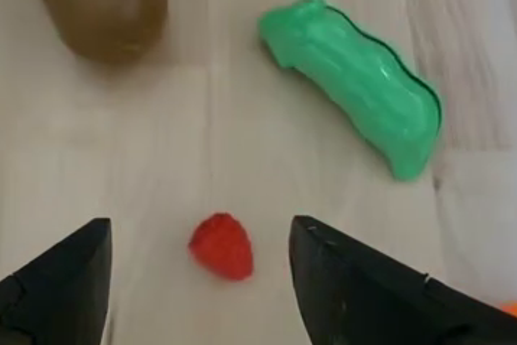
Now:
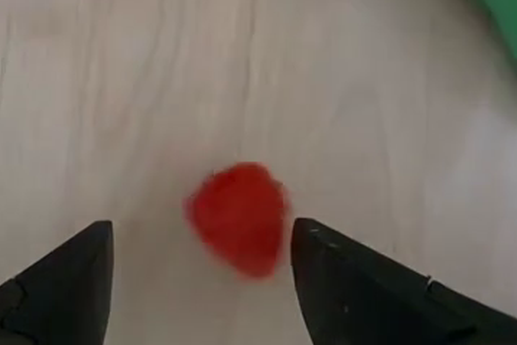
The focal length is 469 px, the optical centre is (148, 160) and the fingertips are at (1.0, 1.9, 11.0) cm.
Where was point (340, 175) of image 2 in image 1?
[274, 217]
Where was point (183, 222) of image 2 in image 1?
[183, 255]
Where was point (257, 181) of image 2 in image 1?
[227, 223]
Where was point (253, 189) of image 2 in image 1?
[226, 228]
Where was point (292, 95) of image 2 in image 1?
[239, 172]
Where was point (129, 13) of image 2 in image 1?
[136, 131]
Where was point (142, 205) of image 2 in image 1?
[154, 247]
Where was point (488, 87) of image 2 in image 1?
[354, 159]
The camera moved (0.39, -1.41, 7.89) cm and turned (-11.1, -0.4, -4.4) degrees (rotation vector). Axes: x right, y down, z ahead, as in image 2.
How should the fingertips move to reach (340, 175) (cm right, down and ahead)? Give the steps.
Match in image 1: (274, 217)
Lens distortion: small
Corrected for the turn = (274, 217) rotated by (11.1, 0.4, 4.4) degrees = (275, 135)
Shift in x = 275 − 340 = -65 px
Pixels from centre = 275 − 148 = 127 px
Depth = (focal length × move right − pixels from centre × move ahead) ÷ shift = (469 × 0.39 − 127 × 7.89) ÷ (-65) = (182.91 − 1002.03) ÷ (-65) = -819.12 ÷ (-65) = 12.6 cm
Right of the camera = (x − centre x) × depth ÷ focal length = (340 − 148) × 12.6 ÷ 469 = 5.2 cm
Down from the camera = (y − centre y) × depth ÷ focal length = (175 − 160) × 12.6 ÷ 469 = 0.4 cm
From the fingertips = (right, down, depth) − fingertips = (5.2, 0.4, 12.6) − (1.0, 1.9, 11.0) = (4.2, -1.5, 1.6) cm
Between the fingers? no
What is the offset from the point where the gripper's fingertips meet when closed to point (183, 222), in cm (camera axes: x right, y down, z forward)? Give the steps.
Match in image 1: (183, 255)
Lens distortion: small
Corrected for the turn = (183, 255) rotated by (11.1, 0.4, 4.4) degrees = (182, 165)
Shift in y = 165 − 222 = -57 px
Pixels from centre = 165 − 160 = 5 px
Depth = (focal length × move down − pixels from centre × move ahead) ÷ shift = (469 × (-1.41) − 5 × 7.89) ÷ (-57) = (-661.29 − 39.45) ÷ (-57) = -700.74 ÷ (-57) = 12.3 cm
Right of the camera = (x − centre x) × depth ÷ focal length = (183 − 148) × 12.3 ÷ 469 = 0.9 cm
Down from the camera = (y − centre y) × depth ÷ focal length = (222 − 160) × 12.3 ÷ 469 = 1.6 cm
From the fingertips = (right, down, depth) − fingertips = (0.9, 1.6, 12.3) − (1.0, 1.9, 11.0) = (-0.1, -0.3, 1.3) cm
Between the fingers? maybe
